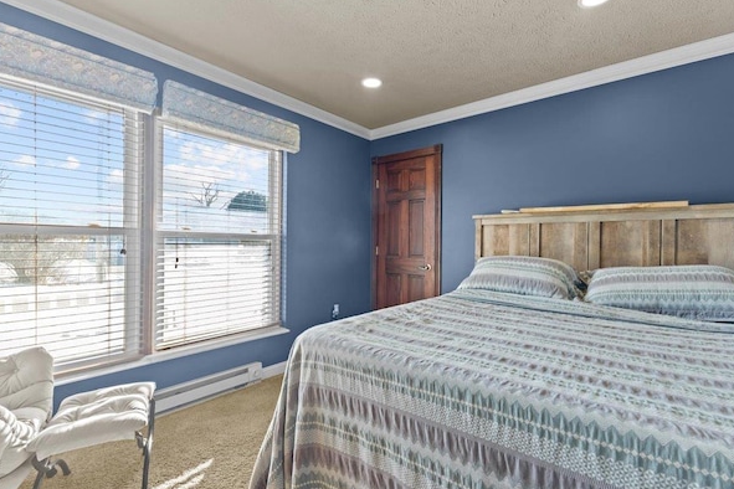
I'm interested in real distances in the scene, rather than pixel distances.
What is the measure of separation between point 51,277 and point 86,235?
289mm

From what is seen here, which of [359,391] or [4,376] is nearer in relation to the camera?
[359,391]

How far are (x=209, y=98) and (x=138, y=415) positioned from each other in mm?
2079

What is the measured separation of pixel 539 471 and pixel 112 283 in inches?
97.1

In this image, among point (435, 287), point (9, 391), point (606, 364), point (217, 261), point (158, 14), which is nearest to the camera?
point (606, 364)

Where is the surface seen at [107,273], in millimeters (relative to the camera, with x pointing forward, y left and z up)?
(2148, 1631, -185)

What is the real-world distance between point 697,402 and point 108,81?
296cm

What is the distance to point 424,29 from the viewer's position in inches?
80.3

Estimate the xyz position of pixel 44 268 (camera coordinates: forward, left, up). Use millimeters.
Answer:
(1918, 1804, -137)

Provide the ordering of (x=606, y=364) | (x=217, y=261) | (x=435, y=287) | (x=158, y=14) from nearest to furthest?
(x=606, y=364)
(x=158, y=14)
(x=217, y=261)
(x=435, y=287)

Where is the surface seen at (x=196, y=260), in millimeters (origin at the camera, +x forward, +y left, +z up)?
(2554, 1277, -119)

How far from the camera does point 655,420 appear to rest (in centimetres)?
72

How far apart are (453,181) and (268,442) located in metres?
2.74

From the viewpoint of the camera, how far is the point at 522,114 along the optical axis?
2.92 metres

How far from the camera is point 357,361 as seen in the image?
3.92ft

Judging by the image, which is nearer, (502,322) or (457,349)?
(457,349)

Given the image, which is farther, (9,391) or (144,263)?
(144,263)

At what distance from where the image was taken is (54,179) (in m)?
1.95

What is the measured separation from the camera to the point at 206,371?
8.31 ft

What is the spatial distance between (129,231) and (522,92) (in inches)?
125

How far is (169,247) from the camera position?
241cm

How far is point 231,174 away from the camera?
109 inches

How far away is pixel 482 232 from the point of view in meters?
3.02
